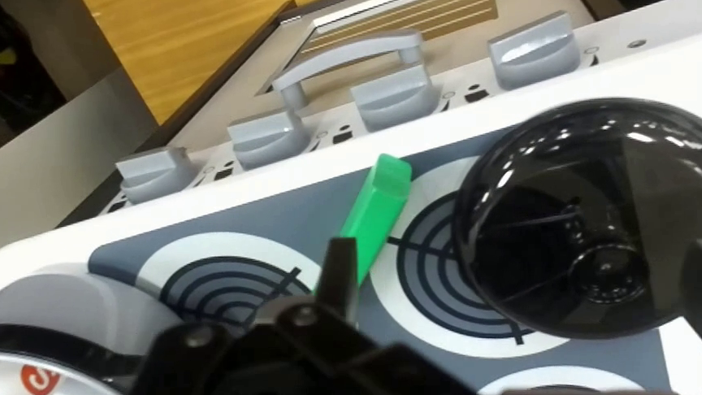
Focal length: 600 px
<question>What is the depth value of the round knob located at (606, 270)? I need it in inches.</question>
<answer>Around 9.9 inches</answer>
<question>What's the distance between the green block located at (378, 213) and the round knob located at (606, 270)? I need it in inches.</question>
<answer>Around 4.2 inches</answer>
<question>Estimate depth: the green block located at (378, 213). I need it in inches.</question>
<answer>Around 9.1 inches</answer>
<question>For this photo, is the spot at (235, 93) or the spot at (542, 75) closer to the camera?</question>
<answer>The spot at (542, 75)</answer>
